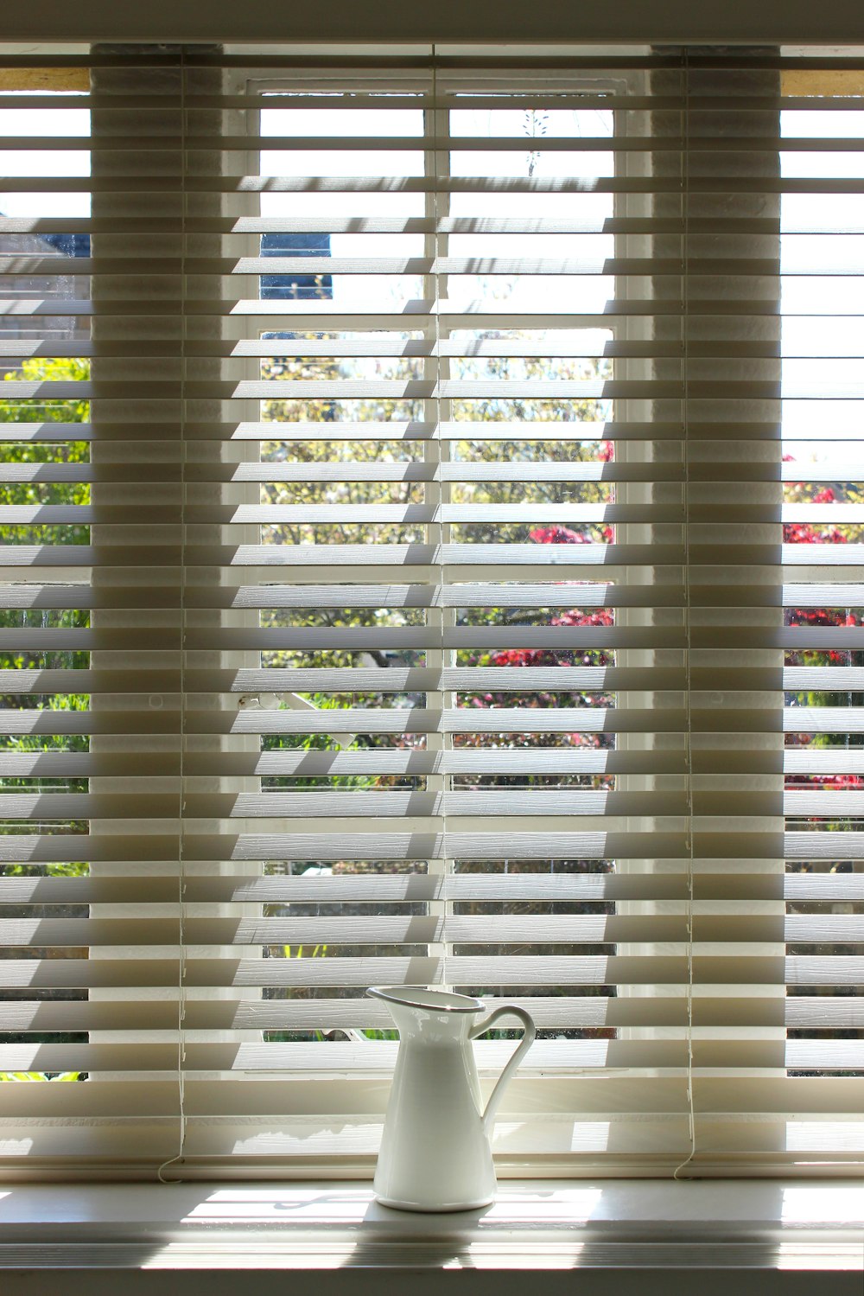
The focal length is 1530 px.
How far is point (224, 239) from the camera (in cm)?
173.4
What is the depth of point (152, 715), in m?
1.670
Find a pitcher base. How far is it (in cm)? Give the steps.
Pixel: (434, 1209)
Edges: (378, 1204), (490, 1204)
Apparent size = 490 - 378 = 112 px
Physical size: about 11.1 cm
Depth = focal length * physical size / apparent size = 1530 * 11.1 / 112 = 151.6 cm
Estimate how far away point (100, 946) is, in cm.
164.4
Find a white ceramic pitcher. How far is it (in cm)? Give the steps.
Pixel: (441, 1101)
Edges: (433, 1208), (446, 992)
Apparent size = sqrt((446 - 433)^2 + (1208 - 992)^2) = 216 px
Physical size: about 21.5 cm
Depth = focal length * physical size / apparent size = 1530 * 21.5 / 216 = 152.3 cm
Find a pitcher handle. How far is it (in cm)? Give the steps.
Pixel: (511, 1059)
Edges: (487, 1133), (514, 1005)
Apparent size = sqrt((514 - 487)^2 + (1133 - 1005)^2) = 131 px
Physical size: about 13.3 cm
Depth = focal length * physical size / apparent size = 1530 * 13.3 / 131 = 155.3 cm
